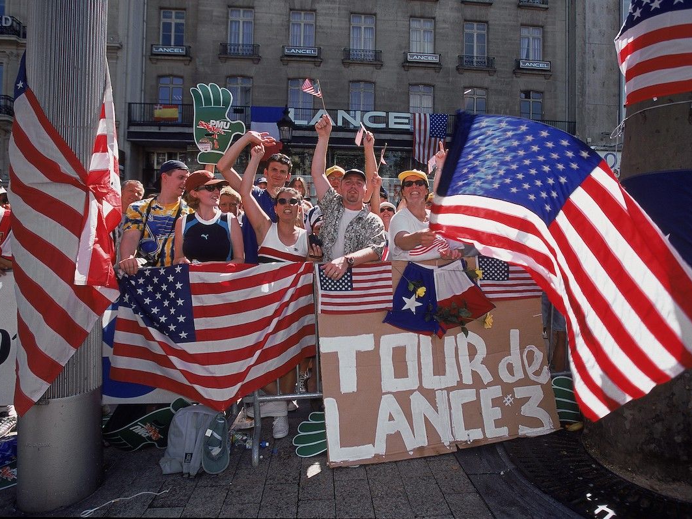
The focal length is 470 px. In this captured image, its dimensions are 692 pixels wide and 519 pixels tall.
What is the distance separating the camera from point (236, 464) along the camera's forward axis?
12.2ft

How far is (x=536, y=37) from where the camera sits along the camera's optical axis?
1053 inches

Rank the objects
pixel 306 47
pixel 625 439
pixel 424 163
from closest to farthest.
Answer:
pixel 625 439 < pixel 424 163 < pixel 306 47

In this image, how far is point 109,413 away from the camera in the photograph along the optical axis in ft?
15.0

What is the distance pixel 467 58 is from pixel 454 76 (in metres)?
1.17

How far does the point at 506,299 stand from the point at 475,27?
26.5 m

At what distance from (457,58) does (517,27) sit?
4006 mm

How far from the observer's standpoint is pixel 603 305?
2.75m

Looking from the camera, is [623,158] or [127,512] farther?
[623,158]

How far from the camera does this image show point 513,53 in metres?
26.4

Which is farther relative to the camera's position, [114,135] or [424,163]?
[424,163]

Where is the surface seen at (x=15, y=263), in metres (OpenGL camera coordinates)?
(-2.26, -0.03, -3.23)

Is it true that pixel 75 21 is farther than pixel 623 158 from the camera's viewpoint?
No

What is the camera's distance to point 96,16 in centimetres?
335

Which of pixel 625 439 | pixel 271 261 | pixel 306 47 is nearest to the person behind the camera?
pixel 625 439

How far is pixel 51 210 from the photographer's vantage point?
321cm

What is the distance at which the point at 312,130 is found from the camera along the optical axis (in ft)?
80.3

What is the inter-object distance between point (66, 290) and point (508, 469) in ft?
11.3

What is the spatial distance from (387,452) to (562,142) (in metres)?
2.62

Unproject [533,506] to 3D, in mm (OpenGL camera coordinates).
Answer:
(1227, -1619, -3104)

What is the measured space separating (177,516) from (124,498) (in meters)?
0.50

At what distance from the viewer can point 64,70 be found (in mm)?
3244

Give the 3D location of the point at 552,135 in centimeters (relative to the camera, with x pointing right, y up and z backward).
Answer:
(142, 85, -326)
